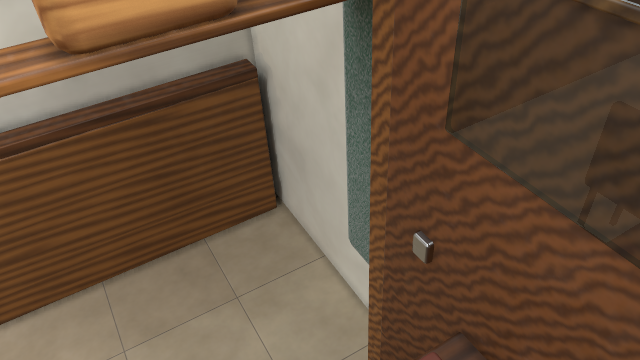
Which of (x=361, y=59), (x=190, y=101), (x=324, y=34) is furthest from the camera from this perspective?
(x=190, y=101)

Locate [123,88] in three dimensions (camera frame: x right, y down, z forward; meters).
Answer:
(-0.866, -0.403, 2.256)

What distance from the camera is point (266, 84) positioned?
2502mm

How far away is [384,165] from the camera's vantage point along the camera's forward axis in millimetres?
1364

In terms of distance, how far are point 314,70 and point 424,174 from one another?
95.7 cm

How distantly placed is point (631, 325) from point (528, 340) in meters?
0.27

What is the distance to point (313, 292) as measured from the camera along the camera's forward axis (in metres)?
2.49

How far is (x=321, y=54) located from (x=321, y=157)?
51.0cm

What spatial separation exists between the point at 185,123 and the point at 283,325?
103.3 centimetres

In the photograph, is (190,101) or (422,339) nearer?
(422,339)

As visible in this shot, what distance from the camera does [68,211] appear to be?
7.519 feet

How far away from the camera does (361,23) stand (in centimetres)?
126.4

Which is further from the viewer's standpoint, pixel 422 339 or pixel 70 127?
pixel 70 127

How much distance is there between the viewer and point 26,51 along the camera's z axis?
36.77 inches

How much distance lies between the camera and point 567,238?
0.83m

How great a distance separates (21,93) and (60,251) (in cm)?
75.6

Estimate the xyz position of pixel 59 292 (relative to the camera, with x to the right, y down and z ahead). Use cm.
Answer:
(-127.7, 55.1, 250.8)

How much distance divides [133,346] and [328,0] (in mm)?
1885

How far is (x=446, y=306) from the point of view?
1264 mm

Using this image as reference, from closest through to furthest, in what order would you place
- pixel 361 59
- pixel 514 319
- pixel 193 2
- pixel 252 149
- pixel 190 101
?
pixel 193 2 < pixel 514 319 < pixel 361 59 < pixel 190 101 < pixel 252 149

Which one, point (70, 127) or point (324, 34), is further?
point (70, 127)

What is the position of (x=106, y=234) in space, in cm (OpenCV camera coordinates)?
(-102.7, 26.2, 246.2)

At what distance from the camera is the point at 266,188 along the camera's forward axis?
2831 mm
